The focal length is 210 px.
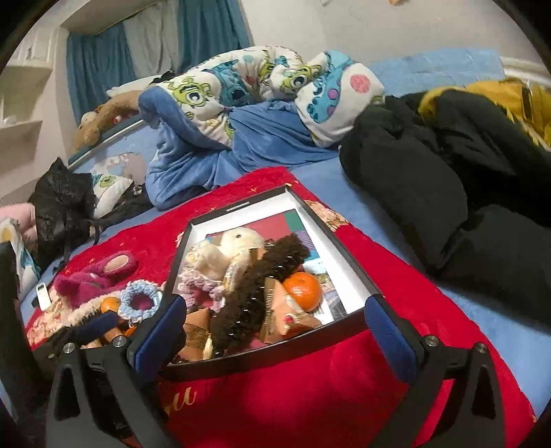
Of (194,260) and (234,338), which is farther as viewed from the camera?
(194,260)

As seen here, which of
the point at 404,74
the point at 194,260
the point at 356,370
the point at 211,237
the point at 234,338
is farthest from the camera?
the point at 404,74

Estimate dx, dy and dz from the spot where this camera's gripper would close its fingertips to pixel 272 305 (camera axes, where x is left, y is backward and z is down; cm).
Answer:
(0.3, -3.2, 2.0)

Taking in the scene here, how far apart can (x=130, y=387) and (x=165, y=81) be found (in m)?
0.985

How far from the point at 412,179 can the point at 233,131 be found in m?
0.755

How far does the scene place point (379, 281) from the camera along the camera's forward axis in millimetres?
197

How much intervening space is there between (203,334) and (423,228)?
22.9 cm

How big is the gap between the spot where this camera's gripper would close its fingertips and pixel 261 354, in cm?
5.9

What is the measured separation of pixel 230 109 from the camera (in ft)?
2.594

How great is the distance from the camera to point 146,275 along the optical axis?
1.128ft

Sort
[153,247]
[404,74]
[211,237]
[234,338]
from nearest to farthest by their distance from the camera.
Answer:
[234,338]
[211,237]
[153,247]
[404,74]

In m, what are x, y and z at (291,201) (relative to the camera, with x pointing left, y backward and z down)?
(-0.031, -0.395, -0.060)

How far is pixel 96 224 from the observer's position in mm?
795

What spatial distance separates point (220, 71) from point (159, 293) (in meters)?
0.930

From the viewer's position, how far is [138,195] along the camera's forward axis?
0.908m

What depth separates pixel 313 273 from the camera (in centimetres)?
23.1

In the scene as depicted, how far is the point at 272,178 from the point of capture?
0.586 m

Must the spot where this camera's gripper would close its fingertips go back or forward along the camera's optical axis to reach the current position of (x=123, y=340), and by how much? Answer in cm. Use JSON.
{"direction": "back", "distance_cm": 6.6}

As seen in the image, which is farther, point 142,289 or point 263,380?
point 142,289

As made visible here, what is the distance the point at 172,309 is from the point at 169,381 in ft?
0.432

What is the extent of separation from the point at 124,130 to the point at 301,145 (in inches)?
42.45

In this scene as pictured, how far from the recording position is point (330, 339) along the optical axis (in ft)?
0.498

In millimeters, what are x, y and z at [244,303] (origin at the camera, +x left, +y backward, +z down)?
(26, -174, 60)

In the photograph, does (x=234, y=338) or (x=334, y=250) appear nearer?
(x=234, y=338)

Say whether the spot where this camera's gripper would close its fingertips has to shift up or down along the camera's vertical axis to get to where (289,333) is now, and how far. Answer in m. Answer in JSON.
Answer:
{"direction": "down", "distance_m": 0.033}

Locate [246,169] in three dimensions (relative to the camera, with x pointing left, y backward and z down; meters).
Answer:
(0.100, -0.734, -0.232)

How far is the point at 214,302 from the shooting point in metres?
0.212
